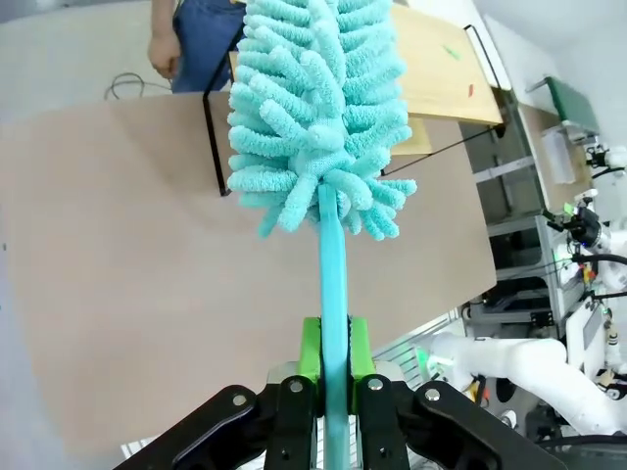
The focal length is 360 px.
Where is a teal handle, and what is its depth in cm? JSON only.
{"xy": [334, 299], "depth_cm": 12.5}
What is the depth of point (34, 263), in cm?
44.8
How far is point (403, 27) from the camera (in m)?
0.45
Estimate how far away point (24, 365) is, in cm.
41.1
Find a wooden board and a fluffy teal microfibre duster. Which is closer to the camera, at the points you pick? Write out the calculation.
Wooden board: at (153, 303), depth ≈ 54.5 cm
Fluffy teal microfibre duster: at (318, 117), depth ≈ 12.7 cm
Depths: 12.7 < 54.5
Closer: fluffy teal microfibre duster
